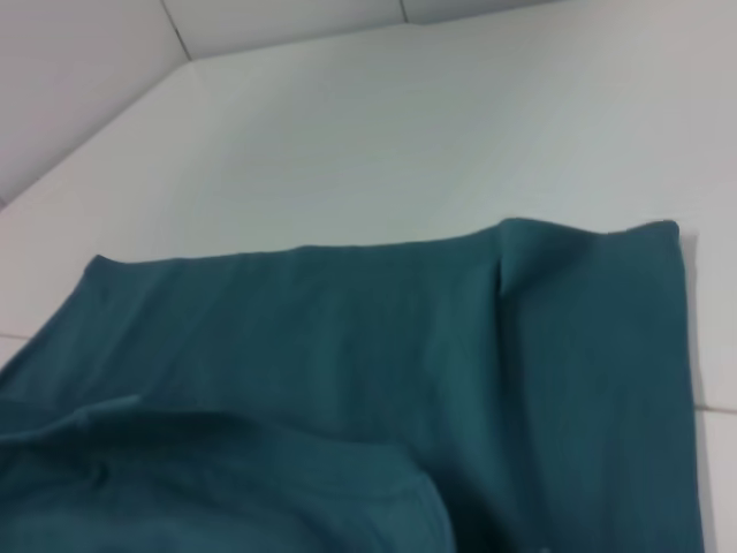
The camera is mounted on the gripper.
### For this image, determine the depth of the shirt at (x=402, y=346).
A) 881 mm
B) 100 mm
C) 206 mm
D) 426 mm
D) 426 mm

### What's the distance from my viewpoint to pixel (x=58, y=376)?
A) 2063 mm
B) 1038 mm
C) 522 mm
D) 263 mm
C) 522 mm

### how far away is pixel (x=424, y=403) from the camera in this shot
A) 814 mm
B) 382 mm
B) 382 mm

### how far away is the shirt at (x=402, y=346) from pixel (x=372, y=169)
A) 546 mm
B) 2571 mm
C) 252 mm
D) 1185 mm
C) 252 mm

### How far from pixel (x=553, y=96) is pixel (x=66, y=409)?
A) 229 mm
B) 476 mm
B) 476 mm

